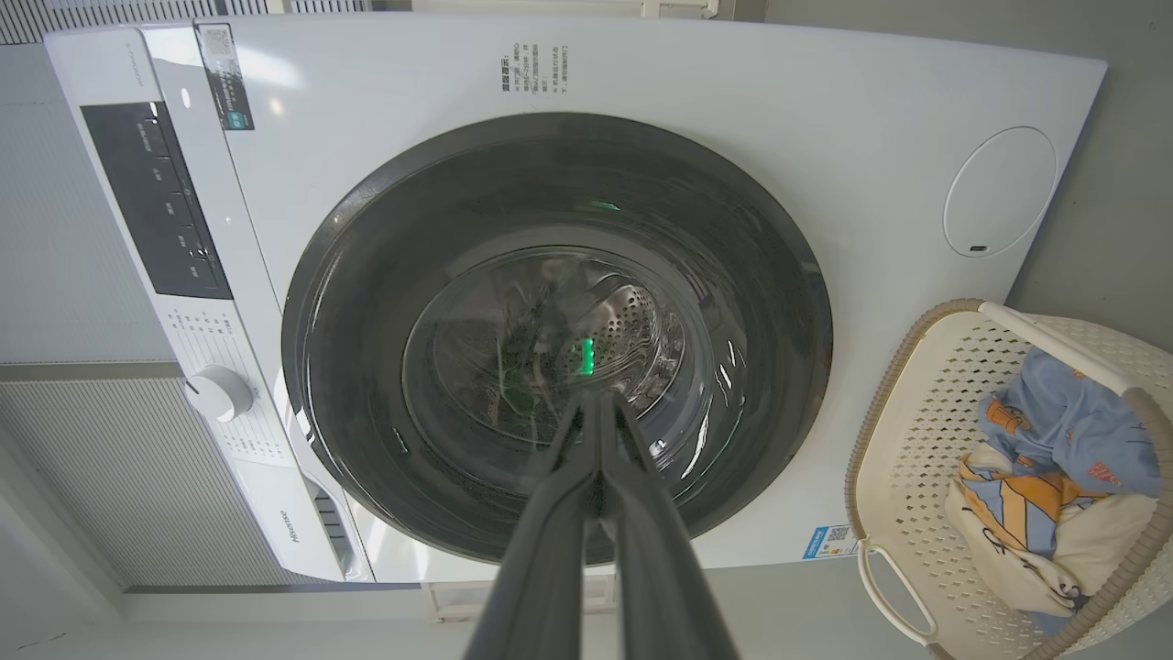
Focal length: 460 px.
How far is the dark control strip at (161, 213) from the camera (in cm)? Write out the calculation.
Real size ≈ 14.2 cm
Edge pixels: (122, 104), (192, 297)
Apparent size = sqrt((192 - 122)^2 + (297 - 104)^2) = 205 px
Depth = focal length * real size / apparent size = 460 * 14.2 / 205 = 31.9 cm
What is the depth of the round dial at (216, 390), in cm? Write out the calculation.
Real size ≈ 4.9 cm
Edge pixels: (202, 369), (234, 417)
Apparent size = sqrt((234 - 202)^2 + (417 - 369)^2) = 58 px
Depth = focal length * real size / apparent size = 460 * 4.9 / 58 = 38.9 cm
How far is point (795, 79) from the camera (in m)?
0.313
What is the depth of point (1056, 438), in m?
0.334
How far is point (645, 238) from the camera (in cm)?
34.3
